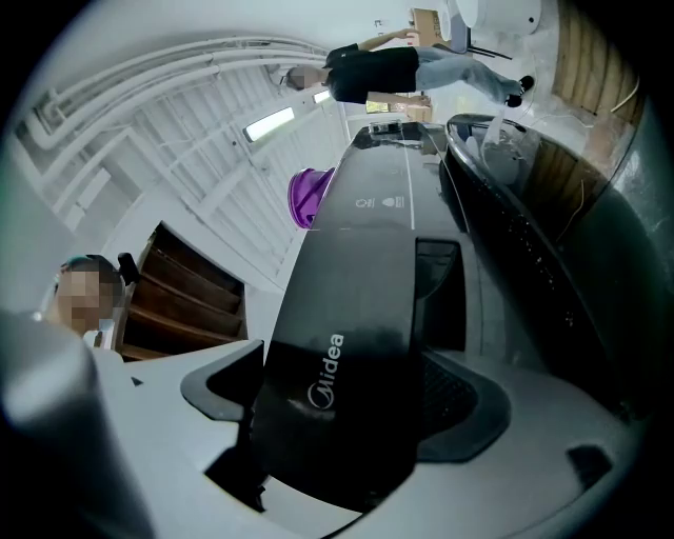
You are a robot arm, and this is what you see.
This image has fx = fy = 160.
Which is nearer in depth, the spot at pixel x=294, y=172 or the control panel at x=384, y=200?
I'd say the control panel at x=384, y=200.
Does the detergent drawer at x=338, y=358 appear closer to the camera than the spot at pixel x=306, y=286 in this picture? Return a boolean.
True
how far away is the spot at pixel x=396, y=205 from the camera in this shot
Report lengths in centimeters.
Maybe 13.0 centimeters.
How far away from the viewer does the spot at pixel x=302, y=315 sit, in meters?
0.109 meters, roughly.
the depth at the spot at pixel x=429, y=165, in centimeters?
The spot at pixel x=429, y=165 sits about 14.3 centimeters away.
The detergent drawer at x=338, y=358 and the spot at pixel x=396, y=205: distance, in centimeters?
That's roughly 12.9 centimeters.
